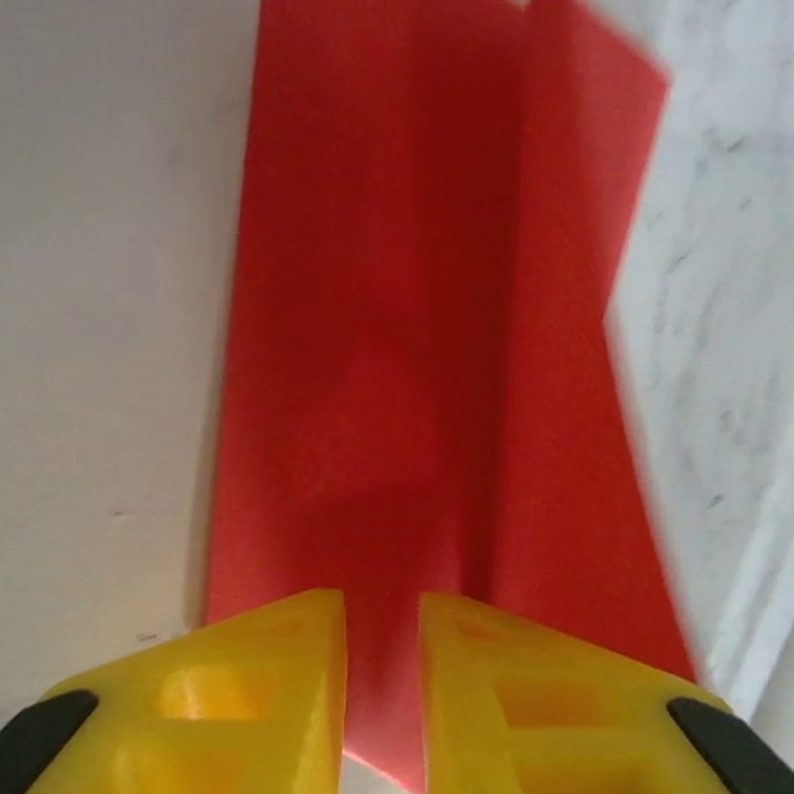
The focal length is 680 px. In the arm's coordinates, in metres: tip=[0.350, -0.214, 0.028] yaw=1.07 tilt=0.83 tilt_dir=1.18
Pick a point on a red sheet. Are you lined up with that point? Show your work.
Red sheet: pixel (423, 433)
Spot straight below the gripper: (302, 571)
Error right in the image: about 0.027 m
Error up in the image: about 0.015 m
Image right, in the arm's axes = (cos(yaw), sin(yaw)) = (cos(1.07), sin(1.07)) = (0.480, 0.877)
Image up, in the arm's axes = (-sin(yaw), cos(yaw)) = (-0.877, 0.480)
Move = error right * image right + error up * image up = 0.027 * (0.480, 0.877) + 0.015 * (-0.877, 0.480) = (0.000, 0.031) m
Target = tip + move = (0.350, -0.214) + (0.000, 0.031) = (0.350, -0.183) m
Length of the move = sqrt(0.000^2 + 0.031^2) = 0.031 m
Lined up (within 0.02 m)? 0.031 >= 0.02, so no
